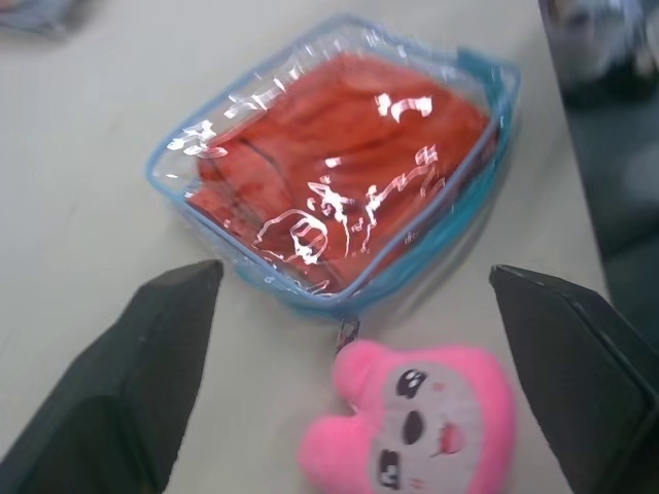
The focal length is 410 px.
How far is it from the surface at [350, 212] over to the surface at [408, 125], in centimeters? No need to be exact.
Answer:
8
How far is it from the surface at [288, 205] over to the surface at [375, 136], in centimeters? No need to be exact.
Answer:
8
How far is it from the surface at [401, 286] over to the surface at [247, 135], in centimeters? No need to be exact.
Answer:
16
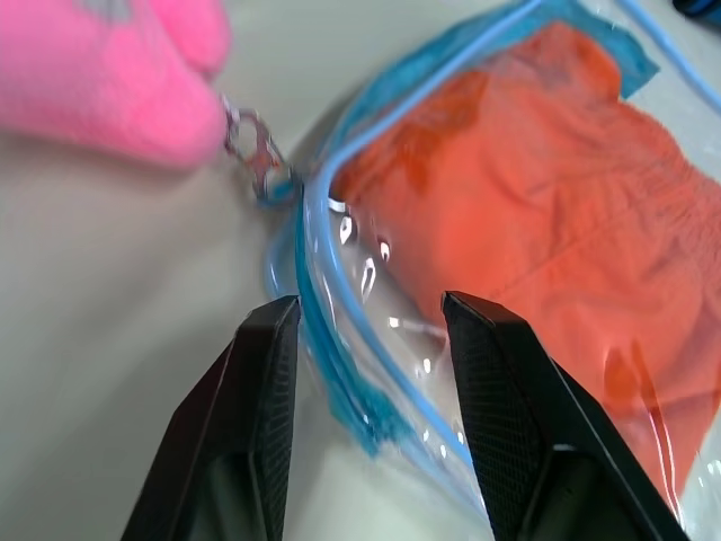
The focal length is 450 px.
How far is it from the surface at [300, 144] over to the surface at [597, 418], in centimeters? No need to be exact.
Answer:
13
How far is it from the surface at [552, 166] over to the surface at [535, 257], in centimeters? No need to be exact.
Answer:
4
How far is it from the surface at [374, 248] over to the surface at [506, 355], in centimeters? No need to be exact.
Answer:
7
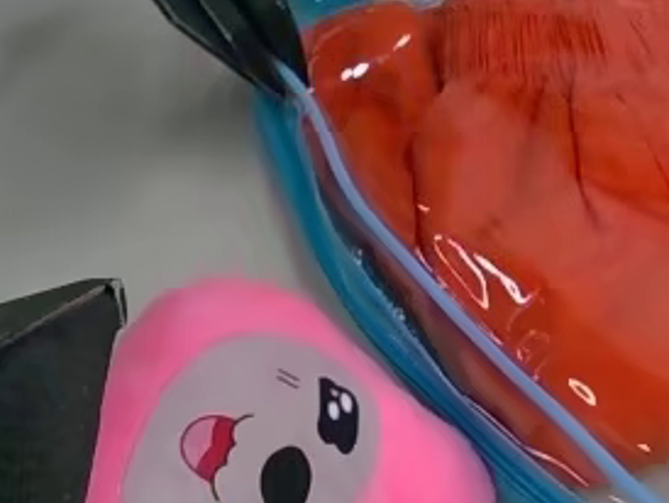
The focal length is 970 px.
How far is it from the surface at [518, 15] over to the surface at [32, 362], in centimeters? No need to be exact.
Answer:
26
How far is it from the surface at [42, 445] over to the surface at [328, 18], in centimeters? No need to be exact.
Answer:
27
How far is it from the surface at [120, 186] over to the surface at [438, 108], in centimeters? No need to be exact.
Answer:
10
